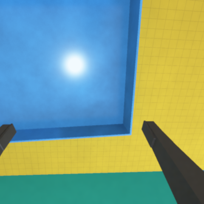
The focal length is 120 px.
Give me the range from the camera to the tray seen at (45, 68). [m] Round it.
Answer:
About 0.20 m
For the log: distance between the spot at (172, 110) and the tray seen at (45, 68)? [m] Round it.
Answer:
About 0.26 m
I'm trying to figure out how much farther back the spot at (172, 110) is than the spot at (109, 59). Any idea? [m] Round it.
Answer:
About 0.05 m
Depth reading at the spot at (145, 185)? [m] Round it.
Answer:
About 0.59 m
